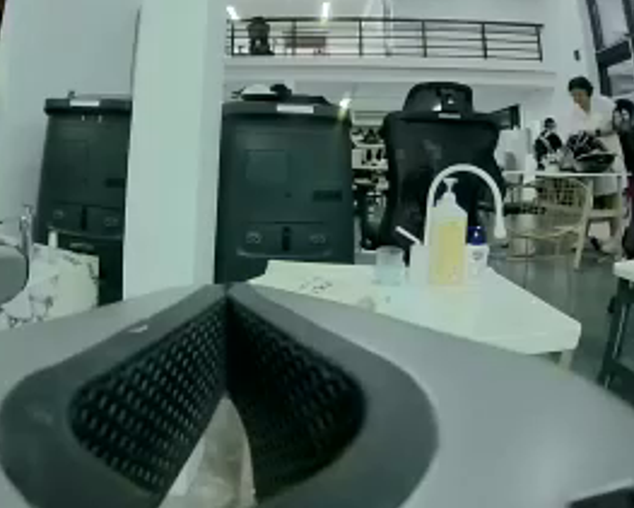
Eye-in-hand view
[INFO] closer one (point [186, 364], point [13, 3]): point [186, 364]
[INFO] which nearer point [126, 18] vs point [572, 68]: point [126, 18]
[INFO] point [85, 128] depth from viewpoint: 118.3 cm
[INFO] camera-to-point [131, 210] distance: 96.0 cm
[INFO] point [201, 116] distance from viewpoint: 90.1 cm
